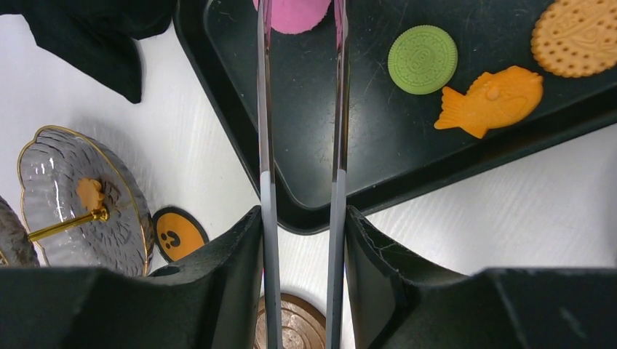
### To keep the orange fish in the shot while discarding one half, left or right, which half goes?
left

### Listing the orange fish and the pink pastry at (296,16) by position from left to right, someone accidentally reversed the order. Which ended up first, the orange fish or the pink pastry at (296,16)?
the orange fish

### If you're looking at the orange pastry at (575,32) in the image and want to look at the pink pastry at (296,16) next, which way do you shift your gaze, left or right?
left

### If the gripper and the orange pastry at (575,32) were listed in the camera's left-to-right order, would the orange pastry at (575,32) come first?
no

